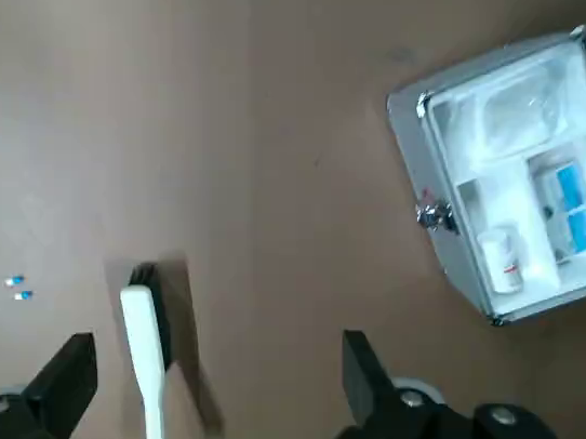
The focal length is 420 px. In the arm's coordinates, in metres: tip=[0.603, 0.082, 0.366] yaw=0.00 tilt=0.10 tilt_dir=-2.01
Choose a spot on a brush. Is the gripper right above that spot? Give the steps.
Brush: pixel (147, 327)
Where the gripper would land: (252, 171)
Offset right in the picture: about -0.127 m
Offset up in the picture: about -0.182 m
Picture right, in the arm's axes = (cos(yaw), sin(yaw)) = (cos(0.00), sin(0.00)) = (1.000, 0.000)
Picture up, in the arm's axes = (-sin(yaw), cos(yaw)) = (0.000, 1.000)
Move = offset right * picture right + offset up * picture up = -0.127 * (1.000, 0.000) + (-0.182) * (0.000, 1.000) = (-0.127, -0.182) m
Goal = tip + move = (0.603, 0.082) + (-0.127, -0.182) = (0.476, -0.100) m
Distance to move = sqrt((-0.127)^2 + (-0.182)^2) = 0.222 m
Lined up (within 0.02 m)? 0.222 >= 0.02, so no
